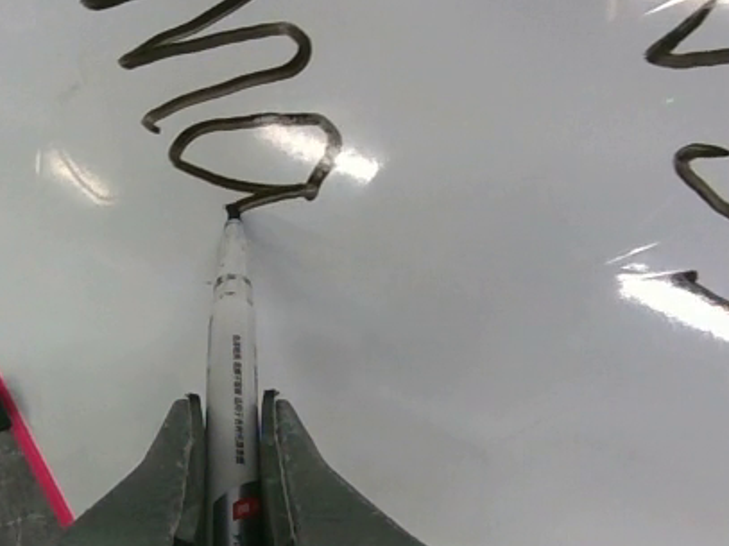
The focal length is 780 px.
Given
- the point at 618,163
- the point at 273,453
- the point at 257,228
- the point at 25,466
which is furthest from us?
the point at 25,466

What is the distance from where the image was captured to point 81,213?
0.646 ft

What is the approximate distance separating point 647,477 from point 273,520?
125mm

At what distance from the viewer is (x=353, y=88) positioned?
6.82 inches

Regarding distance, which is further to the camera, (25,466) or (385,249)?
(25,466)

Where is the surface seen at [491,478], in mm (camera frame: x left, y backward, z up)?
(-31, -199, -52)

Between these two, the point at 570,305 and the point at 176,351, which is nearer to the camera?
the point at 570,305

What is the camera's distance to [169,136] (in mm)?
185

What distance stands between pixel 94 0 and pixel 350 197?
0.247 ft

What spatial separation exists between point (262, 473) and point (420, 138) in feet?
0.283

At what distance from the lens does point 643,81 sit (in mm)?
162

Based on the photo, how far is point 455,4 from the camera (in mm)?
164

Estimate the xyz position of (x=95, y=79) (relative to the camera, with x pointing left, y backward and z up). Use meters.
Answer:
(0.065, -0.184, 0.047)

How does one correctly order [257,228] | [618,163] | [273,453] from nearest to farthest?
[273,453] < [618,163] < [257,228]

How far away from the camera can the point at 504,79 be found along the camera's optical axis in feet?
0.548

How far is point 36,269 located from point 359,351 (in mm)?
92

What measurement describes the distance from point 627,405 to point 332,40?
0.105m

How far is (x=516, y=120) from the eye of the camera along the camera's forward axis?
16.9cm

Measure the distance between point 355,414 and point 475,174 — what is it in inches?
2.69

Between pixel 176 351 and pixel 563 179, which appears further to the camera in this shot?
pixel 176 351

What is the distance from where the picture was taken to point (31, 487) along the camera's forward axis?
0.253 metres

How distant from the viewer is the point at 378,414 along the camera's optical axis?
19.9cm

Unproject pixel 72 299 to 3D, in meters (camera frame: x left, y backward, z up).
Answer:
(0.081, -0.206, -0.007)
